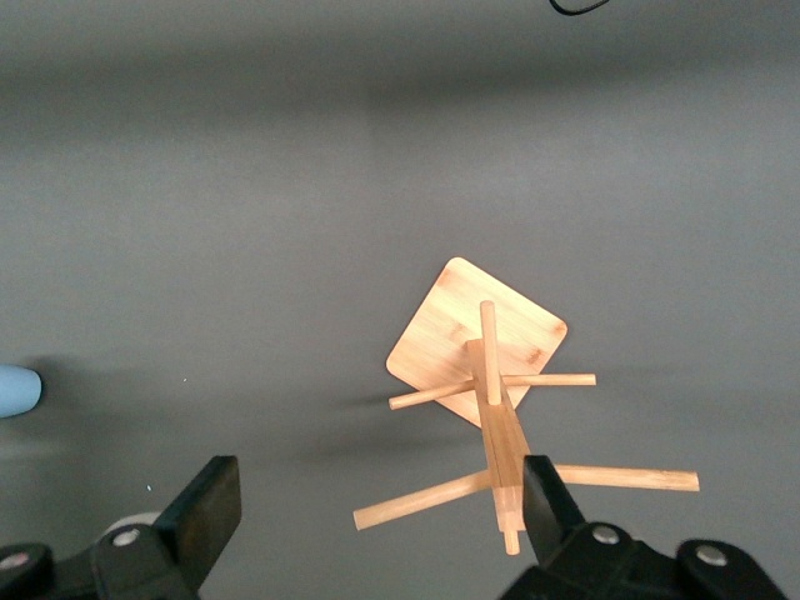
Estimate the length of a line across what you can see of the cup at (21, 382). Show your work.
Real size: about 5.8 cm
Opposite edges: (21, 366), (21, 413)
Size in the image = 413 - 366 = 47 px
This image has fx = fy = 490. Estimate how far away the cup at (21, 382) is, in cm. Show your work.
Depth = focal length * real size / size in the image = 490 * 5.8 / 47 = 60.5 cm
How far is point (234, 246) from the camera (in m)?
0.59
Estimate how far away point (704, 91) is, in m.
0.53
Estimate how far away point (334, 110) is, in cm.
56.4
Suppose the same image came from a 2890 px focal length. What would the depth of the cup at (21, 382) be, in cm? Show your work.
Depth = focal length * real size / size in the image = 2890 * 5.8 / 47 = 356.6 cm
